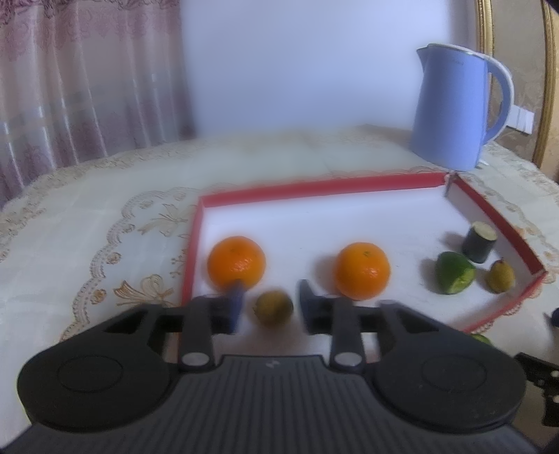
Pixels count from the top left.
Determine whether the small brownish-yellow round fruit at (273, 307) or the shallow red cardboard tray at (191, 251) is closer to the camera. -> the small brownish-yellow round fruit
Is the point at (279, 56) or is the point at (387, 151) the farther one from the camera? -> the point at (279, 56)
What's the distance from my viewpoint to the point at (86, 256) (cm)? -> approx. 23.2 centimetres
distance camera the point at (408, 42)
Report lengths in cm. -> approx. 72.1 centimetres
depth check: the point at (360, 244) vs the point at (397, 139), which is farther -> the point at (397, 139)
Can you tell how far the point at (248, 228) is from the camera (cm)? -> approx. 25.7 centimetres
